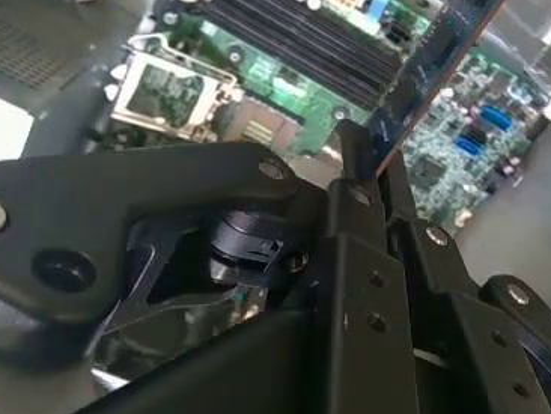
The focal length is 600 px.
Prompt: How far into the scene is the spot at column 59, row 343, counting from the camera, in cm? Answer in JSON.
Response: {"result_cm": 7.0}

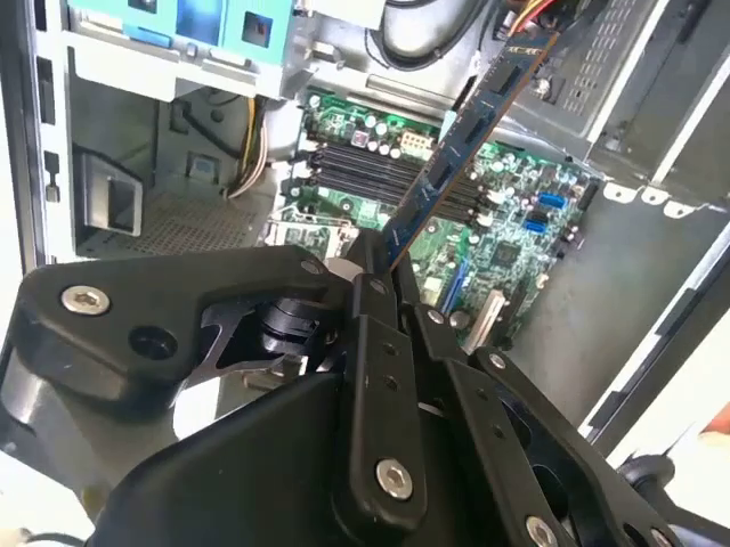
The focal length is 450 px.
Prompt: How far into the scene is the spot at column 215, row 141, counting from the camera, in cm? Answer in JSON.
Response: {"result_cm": 35.2}

